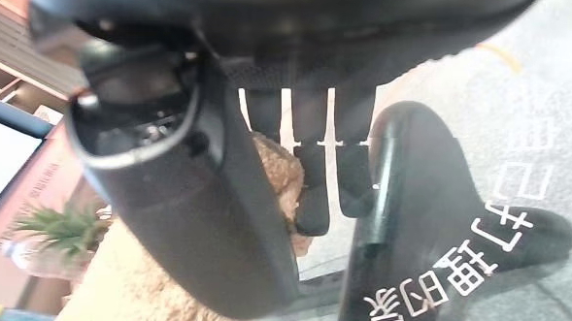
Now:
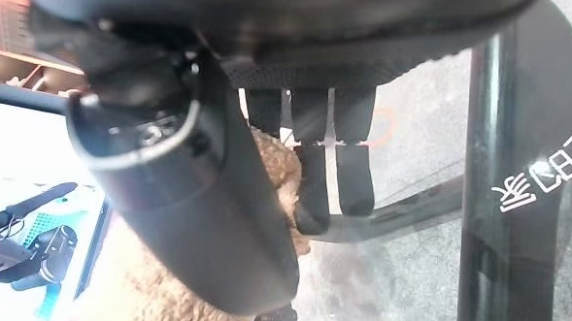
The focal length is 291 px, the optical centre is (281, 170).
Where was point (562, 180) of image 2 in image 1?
[429, 306]
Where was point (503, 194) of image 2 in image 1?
[373, 308]
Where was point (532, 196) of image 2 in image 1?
[400, 317]
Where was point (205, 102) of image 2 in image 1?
on the gripper
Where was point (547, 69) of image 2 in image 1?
[428, 182]
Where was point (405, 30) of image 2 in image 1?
on the gripper
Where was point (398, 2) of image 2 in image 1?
on the gripper
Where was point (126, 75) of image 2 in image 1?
on the gripper
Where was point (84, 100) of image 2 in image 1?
on the gripper
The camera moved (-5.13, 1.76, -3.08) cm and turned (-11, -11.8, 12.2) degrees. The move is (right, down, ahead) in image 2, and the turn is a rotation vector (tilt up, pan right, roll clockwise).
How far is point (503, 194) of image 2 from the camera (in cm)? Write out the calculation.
In image 1: (373, 308)
Lens distortion: small
With the camera's turn undone = (373, 308) rotated by (11, 11.8, -12.2) degrees = (459, 226)
Disparity in x = 459 − 503 = -44 px
Pixels from centre = 459 − 281 = 178 px
Depth = (focal length × move right − pixels from centre × move ahead) ÷ disparity = (291 × (-5.13) − 178 × (-3.08)) ÷ (-44) = (-1492.83 − (-548.24)) ÷ (-44) = -944.59 ÷ (-44) = 21.5 cm
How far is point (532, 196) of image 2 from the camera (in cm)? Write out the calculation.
In image 1: (400, 317)
Lens distortion: small
With the camera's turn undone = (400, 317) rotated by (11, 11.8, -12.2) degrees = (491, 230)
Disparity in x = 491 − 532 = -41 px
Pixels from centre = 491 − 281 = 210 px
Depth = (focal length × move right − pixels from centre × move ahead) ÷ disparity = (291 × (-5.13) − 210 × (-3.08)) ÷ (-41) = (-1492.83 − (-646.8)) ÷ (-41) = -846.03 ÷ (-41) = 20.6 cm
